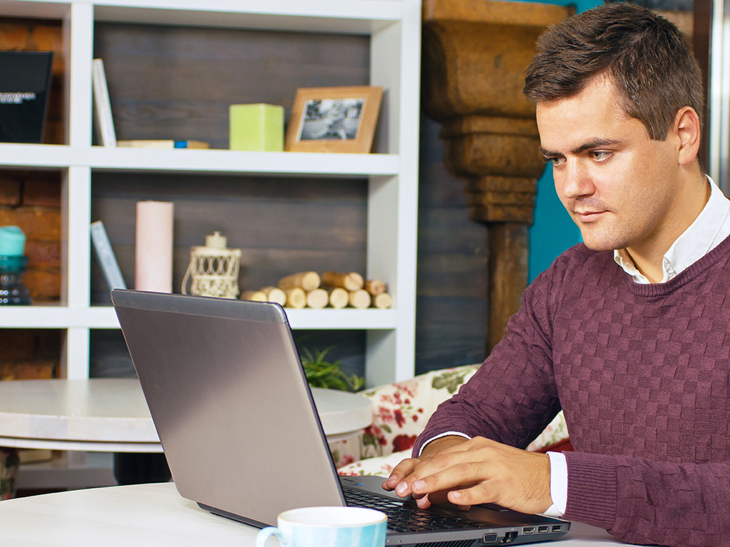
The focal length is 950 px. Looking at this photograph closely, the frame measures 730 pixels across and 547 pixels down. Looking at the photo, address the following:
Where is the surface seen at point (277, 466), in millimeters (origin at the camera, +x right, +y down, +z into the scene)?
(-78, 171, 846)

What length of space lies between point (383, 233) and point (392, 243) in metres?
0.12

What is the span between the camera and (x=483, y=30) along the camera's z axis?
285 centimetres

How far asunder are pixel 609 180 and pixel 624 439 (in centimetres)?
33

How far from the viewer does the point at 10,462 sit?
7.68ft

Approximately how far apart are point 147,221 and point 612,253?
1.78 metres

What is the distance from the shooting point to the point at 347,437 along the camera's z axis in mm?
1914

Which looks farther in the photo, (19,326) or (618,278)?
(19,326)

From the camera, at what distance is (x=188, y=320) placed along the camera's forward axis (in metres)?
0.87

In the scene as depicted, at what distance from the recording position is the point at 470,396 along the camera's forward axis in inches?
52.3

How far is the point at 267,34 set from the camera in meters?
3.10

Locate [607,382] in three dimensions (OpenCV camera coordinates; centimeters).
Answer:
(32, 14, 124)

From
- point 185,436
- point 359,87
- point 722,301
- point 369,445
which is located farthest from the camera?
point 359,87

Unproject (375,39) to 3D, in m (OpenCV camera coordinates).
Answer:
(0.03, -0.77, 3.12)

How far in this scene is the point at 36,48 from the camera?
296 centimetres

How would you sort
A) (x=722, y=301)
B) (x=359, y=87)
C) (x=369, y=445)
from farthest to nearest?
(x=359, y=87)
(x=369, y=445)
(x=722, y=301)

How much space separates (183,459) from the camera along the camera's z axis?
100 centimetres

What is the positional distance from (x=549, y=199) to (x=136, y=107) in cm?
134

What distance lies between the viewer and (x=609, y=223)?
1.19m

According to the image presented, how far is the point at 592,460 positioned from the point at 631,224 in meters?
0.40

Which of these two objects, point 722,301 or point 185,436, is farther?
point 722,301

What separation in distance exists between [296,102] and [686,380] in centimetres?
204

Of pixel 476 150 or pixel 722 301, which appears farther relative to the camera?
pixel 476 150
